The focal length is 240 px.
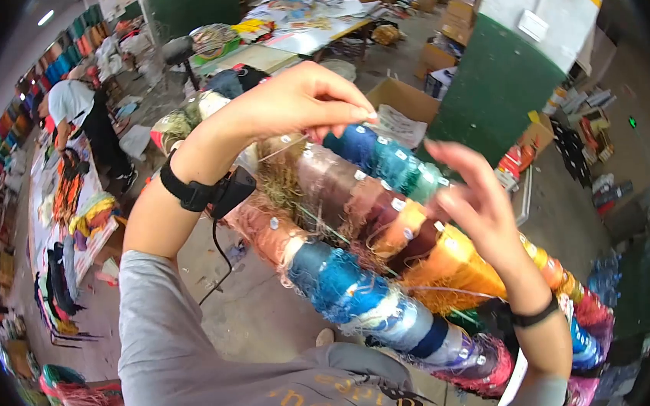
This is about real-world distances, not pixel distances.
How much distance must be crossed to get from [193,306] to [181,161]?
0.207 m

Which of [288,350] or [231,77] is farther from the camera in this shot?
[288,350]

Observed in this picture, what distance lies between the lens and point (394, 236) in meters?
0.510

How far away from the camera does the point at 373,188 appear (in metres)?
0.512

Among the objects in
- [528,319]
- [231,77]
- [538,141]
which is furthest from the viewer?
[538,141]

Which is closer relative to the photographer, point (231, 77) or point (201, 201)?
point (201, 201)

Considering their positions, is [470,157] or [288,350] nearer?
[470,157]

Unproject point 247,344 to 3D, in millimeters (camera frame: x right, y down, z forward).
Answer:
(-471, 851, 1186)

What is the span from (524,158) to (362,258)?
144.1 cm

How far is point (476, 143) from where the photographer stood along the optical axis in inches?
37.15

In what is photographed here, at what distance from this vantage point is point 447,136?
3.405 feet

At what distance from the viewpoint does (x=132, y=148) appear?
1.326 m

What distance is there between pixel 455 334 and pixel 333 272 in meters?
0.331

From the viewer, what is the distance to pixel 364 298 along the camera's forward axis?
46.3cm

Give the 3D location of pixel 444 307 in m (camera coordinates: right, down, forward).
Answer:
(0.361, 0.315, 0.601)

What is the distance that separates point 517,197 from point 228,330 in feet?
7.477

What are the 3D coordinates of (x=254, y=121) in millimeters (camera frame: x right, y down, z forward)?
(-58, -67, 181)

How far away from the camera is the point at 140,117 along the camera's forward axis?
186.7 centimetres

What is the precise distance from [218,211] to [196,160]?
103mm

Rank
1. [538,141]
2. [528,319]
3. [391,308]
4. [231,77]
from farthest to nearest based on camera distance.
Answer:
[538,141] → [231,77] → [391,308] → [528,319]

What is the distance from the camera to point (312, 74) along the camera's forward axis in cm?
18.3

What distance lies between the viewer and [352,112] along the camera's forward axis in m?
0.210

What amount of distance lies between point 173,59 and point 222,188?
1286 millimetres
